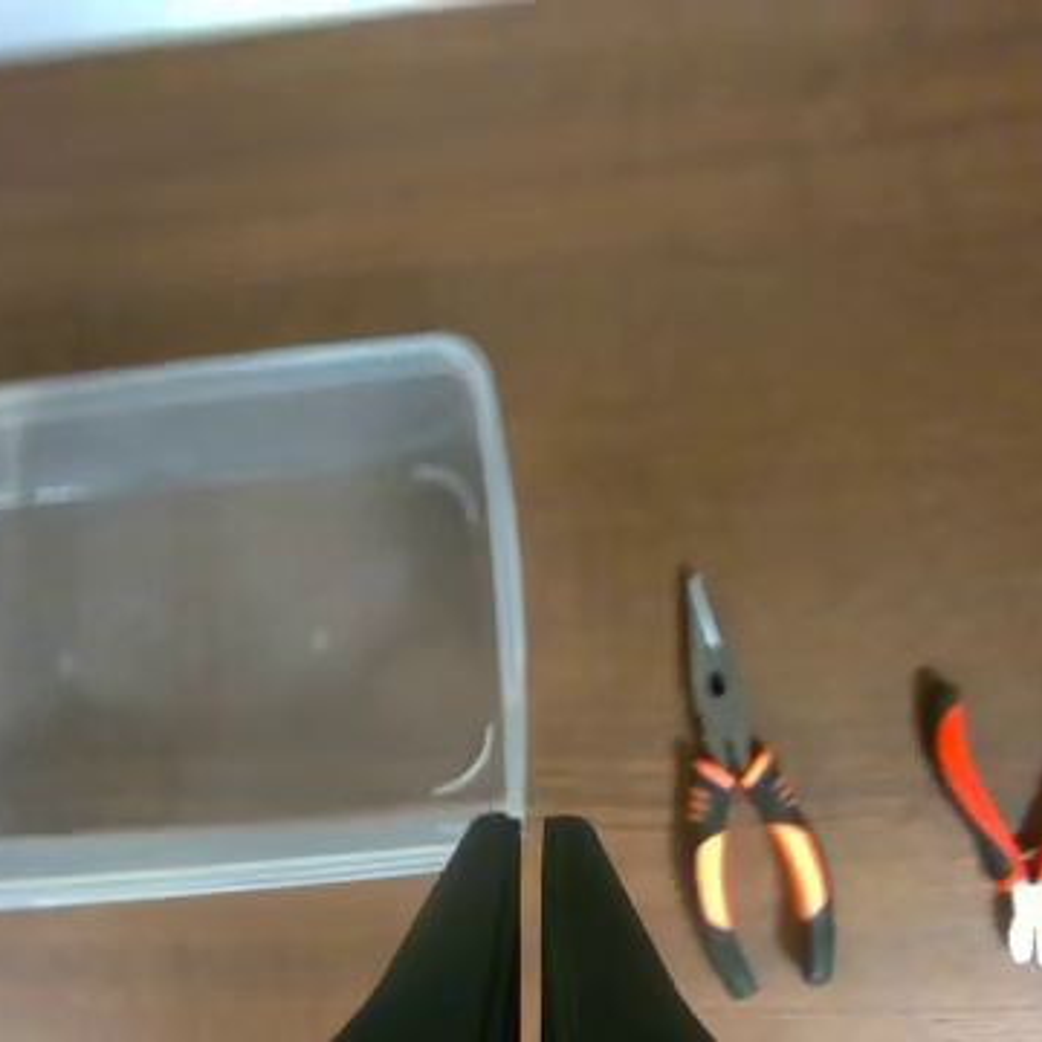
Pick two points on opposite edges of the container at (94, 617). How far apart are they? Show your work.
Actual span ≈ 19.2 cm
Opposite edges: (51, 380), (97, 902)
Span in pixels = sqrt((97 - 51)^2 + (902 - 380)^2) = 524 px
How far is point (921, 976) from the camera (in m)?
0.373
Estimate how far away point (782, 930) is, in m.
0.381
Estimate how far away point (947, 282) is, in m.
0.439
